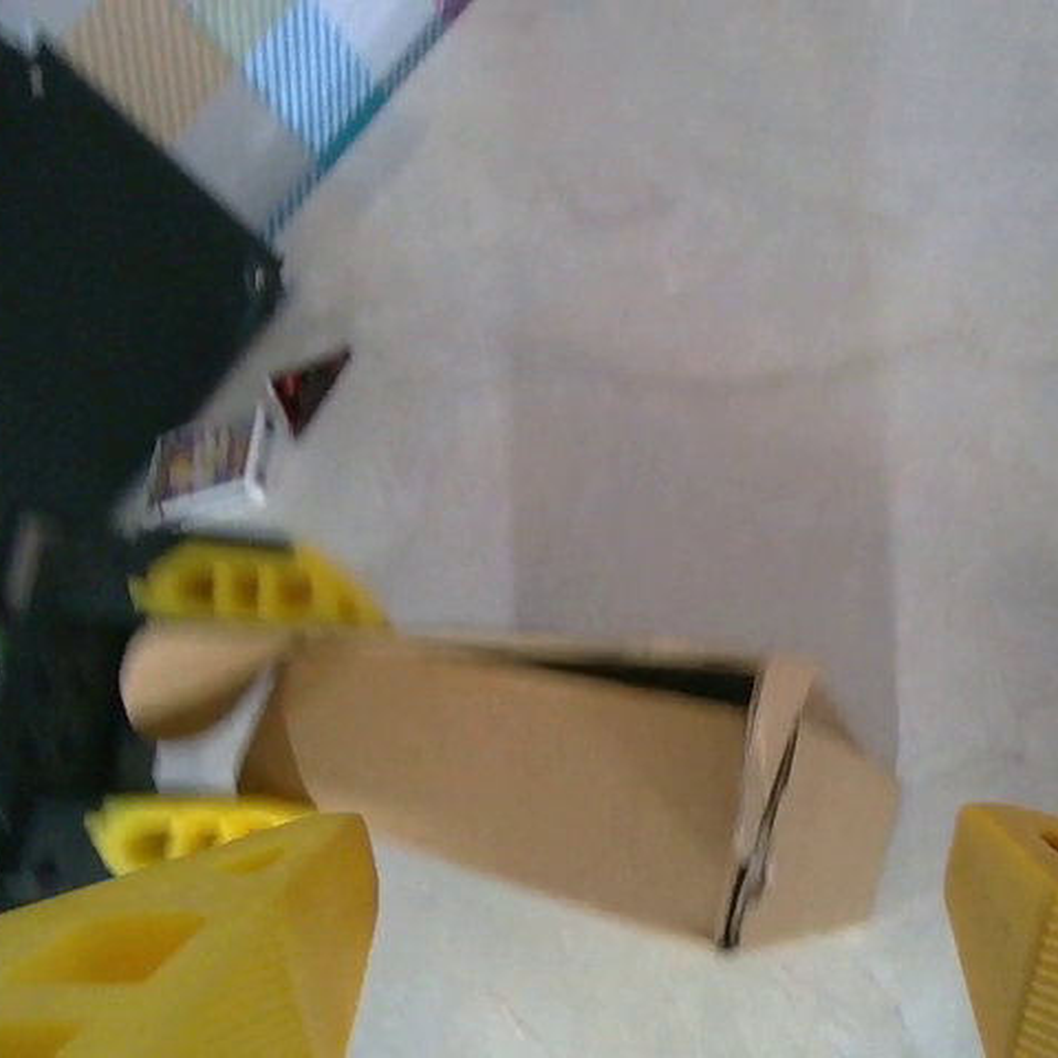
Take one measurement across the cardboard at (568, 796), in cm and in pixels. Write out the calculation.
Physical size: about 5.6 cm
Edge pixels: (542, 888), (611, 646)
Size in pixels = sqrt((611 - 542)^2 + (888 - 646)^2) = 252 px
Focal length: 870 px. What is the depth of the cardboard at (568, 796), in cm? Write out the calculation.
Distance = focal length * physical size / size in pixels = 870 * 5.6 / 252 = 19.3 cm
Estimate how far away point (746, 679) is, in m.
0.19
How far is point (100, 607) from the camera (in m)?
0.22
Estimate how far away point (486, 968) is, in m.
0.35
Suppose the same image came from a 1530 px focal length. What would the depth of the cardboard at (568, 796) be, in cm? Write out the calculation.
Distance = focal length * physical size / size in pixels = 1530 * 5.6 / 252 = 34.0 cm
